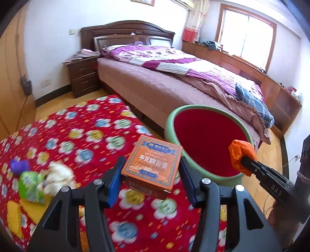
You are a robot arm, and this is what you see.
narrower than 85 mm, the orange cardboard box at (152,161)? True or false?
true
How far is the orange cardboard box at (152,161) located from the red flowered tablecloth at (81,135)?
about 217 mm
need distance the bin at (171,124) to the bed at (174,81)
about 686 mm
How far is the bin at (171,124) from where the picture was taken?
about 255 mm
